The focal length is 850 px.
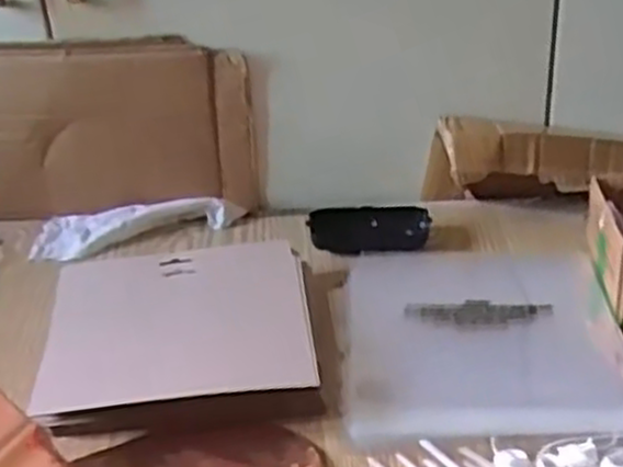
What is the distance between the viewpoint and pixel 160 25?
2.543 ft

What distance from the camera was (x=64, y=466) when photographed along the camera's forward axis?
572 millimetres

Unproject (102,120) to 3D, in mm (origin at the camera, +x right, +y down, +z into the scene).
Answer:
(-205, -111, 826)

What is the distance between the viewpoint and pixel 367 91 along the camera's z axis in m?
0.838

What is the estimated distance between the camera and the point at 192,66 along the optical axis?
0.800 meters

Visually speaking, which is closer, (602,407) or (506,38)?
(602,407)

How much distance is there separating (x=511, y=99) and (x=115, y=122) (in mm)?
391

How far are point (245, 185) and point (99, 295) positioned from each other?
0.775ft

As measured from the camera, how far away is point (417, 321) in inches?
26.75

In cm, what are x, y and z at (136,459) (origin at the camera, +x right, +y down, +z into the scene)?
(-11.9, 15.4, 57.1)

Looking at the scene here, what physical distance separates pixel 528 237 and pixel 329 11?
0.925 ft

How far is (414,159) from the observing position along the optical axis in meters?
0.868

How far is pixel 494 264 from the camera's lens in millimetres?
753

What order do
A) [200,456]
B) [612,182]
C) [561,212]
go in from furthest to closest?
1. [561,212]
2. [612,182]
3. [200,456]

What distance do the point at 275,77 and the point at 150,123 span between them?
0.131 m

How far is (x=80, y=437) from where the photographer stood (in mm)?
592

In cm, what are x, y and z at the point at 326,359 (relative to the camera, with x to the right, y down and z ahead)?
(1.1, 9.6, 64.8)

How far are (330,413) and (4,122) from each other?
453 mm

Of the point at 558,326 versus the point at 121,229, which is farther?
the point at 121,229

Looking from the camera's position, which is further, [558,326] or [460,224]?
[460,224]

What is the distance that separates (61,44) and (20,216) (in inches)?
7.73

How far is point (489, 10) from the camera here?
0.799 meters

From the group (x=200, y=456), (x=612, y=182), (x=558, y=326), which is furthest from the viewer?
(x=612, y=182)
